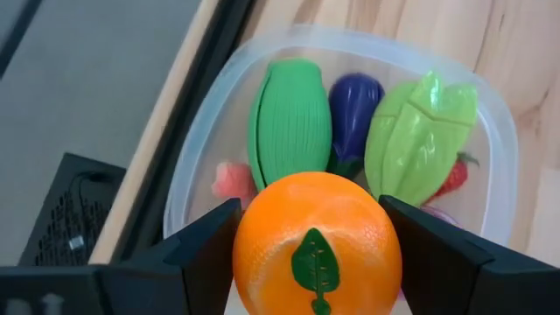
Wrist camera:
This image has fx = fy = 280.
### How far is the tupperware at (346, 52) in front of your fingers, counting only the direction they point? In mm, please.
129 mm

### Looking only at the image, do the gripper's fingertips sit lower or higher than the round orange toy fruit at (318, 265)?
Higher

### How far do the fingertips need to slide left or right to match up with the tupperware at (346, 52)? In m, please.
Right by 0.037 m

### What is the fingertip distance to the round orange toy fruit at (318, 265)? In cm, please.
3.8 cm

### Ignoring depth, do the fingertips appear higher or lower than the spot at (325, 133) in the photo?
Lower

